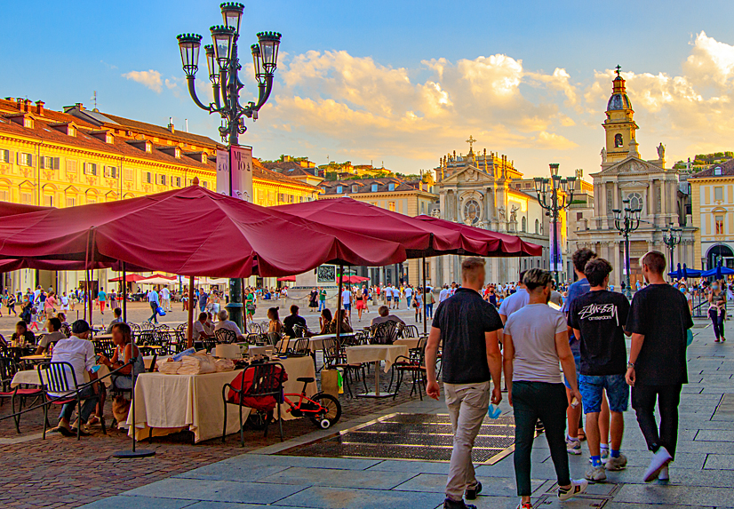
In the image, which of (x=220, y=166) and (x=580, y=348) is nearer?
(x=580, y=348)

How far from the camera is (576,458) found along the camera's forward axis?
7.04 m

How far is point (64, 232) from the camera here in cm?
923

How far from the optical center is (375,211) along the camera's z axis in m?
13.3

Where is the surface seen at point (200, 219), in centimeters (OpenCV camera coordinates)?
(-191, -40, 923)

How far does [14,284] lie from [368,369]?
146 ft

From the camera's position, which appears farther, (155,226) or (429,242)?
(429,242)

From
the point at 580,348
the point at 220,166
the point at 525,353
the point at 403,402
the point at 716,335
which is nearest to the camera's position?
the point at 525,353

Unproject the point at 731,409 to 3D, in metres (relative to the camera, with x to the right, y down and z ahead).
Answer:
(4.37, 1.85, 9.64)

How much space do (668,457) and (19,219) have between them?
27.7 feet

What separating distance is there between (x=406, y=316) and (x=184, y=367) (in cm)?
3081

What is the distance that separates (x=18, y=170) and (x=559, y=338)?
54.7 meters

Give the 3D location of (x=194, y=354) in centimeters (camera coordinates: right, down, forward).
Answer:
(-186, 108, 865)

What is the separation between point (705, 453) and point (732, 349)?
12259 mm

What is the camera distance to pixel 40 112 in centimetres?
6147

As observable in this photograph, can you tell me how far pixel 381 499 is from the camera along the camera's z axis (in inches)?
230

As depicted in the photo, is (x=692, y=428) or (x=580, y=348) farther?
(x=692, y=428)

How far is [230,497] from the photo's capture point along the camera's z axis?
19.7 ft

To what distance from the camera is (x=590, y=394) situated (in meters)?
6.41

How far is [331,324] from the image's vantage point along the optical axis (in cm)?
1642

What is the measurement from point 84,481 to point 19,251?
3451mm

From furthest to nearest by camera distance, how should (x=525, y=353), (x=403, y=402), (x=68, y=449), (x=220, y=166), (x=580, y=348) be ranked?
(x=220, y=166) > (x=403, y=402) > (x=68, y=449) > (x=580, y=348) > (x=525, y=353)

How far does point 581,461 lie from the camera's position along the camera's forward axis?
22.7 ft
